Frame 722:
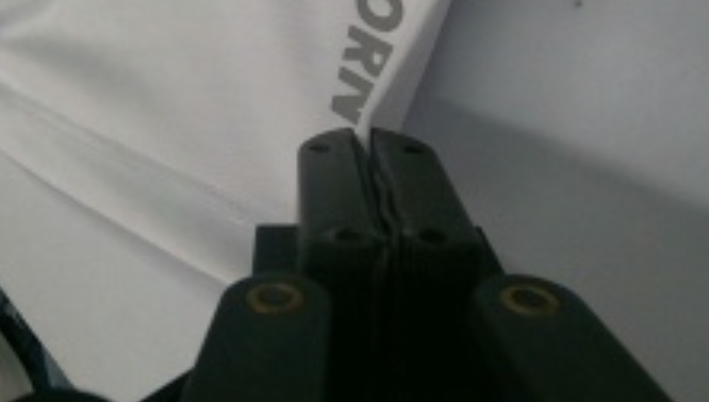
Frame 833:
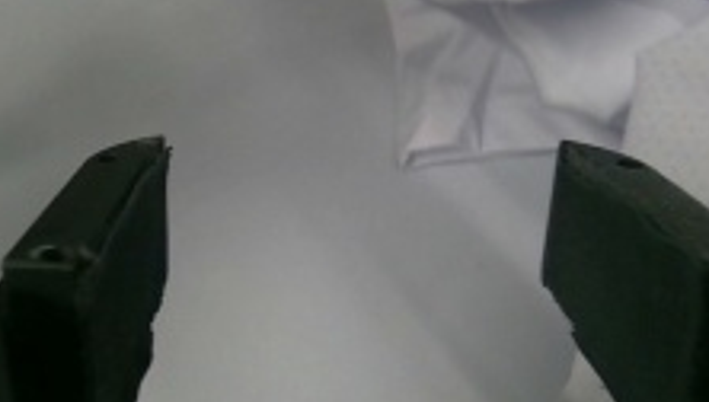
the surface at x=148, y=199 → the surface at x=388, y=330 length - 0.098m
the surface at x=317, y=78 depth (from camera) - 0.219m
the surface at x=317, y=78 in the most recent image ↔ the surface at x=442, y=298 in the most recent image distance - 0.083m
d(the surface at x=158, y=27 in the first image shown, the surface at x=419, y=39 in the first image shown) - 0.087m
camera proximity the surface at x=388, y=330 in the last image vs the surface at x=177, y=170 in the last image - the surface at x=388, y=330 in the last image
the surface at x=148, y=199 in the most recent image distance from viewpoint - 0.089m
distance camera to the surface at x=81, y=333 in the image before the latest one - 0.164m
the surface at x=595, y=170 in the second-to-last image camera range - 0.107m
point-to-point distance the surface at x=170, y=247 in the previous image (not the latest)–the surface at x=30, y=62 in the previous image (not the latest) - 0.079m
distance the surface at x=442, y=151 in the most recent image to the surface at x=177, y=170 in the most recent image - 0.086m
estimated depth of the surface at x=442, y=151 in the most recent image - 0.192m
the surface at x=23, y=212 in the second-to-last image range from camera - 0.183m
